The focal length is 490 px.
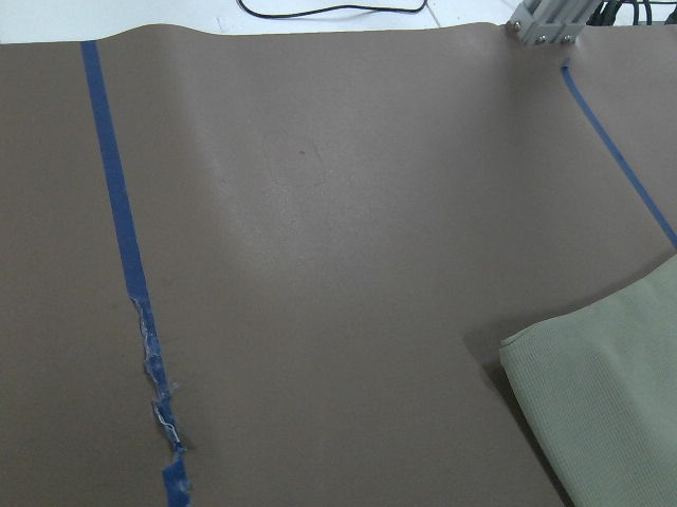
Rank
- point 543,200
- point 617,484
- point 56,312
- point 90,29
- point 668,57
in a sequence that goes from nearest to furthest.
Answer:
point 56,312, point 617,484, point 543,200, point 90,29, point 668,57

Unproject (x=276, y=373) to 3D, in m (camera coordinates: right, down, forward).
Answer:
(-0.034, 0.063, 0.264)

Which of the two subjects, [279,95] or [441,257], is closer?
[441,257]

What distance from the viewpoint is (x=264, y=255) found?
0.295m

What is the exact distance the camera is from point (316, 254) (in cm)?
30.5

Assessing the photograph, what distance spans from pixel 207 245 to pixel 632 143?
380mm

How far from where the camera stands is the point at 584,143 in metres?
0.420

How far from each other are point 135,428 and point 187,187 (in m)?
0.143

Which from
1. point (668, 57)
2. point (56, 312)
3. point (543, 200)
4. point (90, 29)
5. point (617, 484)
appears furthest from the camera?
point (668, 57)

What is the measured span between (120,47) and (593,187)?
1.226ft

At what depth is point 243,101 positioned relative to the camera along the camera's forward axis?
347 millimetres

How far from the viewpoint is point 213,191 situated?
307 millimetres

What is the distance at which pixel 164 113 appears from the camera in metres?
0.326

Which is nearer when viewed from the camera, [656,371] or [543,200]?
[656,371]

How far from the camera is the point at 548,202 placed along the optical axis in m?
0.375

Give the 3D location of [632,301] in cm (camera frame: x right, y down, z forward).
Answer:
(20.7, 3.2, 34.6)

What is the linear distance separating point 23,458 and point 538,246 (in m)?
0.329

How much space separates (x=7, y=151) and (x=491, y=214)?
0.312m

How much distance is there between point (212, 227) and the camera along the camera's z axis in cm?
29.5

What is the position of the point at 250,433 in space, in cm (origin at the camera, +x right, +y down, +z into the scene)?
(-4.5, 8.9, 24.7)

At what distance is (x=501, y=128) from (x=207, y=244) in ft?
0.845

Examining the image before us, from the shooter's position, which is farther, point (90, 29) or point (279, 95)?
point (90, 29)

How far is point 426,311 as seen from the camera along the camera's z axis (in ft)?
1.000
